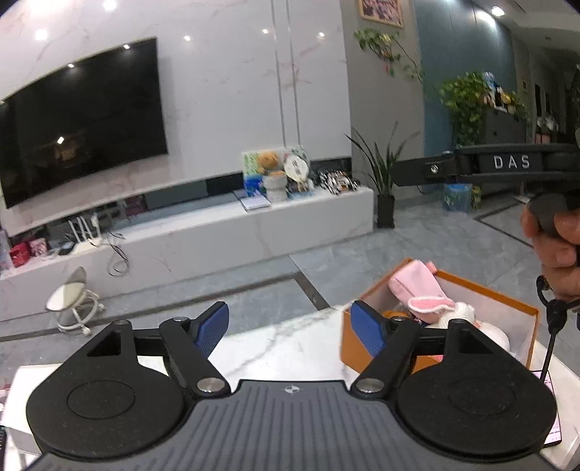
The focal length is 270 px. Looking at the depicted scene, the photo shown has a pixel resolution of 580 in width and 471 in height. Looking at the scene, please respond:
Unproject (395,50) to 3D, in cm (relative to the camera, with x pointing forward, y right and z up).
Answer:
(158.4, 80.2, 147.2)

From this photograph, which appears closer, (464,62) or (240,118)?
(240,118)

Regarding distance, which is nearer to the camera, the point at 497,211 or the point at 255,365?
the point at 255,365

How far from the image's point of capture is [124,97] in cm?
107.8

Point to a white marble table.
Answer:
[283,348]

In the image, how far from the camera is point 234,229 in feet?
4.729

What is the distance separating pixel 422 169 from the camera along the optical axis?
15.5 centimetres

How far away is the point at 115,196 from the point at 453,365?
1.721 m

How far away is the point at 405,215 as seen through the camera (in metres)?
2.031

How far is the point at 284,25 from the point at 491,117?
193.9 centimetres

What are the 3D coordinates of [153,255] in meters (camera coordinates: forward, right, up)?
(1.325, -0.742, -0.075)

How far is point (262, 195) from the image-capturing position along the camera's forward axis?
1.658 meters

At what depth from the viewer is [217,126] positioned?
4.693 feet

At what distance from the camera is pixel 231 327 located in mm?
1096

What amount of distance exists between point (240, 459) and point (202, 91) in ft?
5.363

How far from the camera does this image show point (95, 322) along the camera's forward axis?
3.613 ft

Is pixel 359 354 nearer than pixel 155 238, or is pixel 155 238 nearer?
pixel 359 354

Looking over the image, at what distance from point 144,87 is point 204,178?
0.658 meters
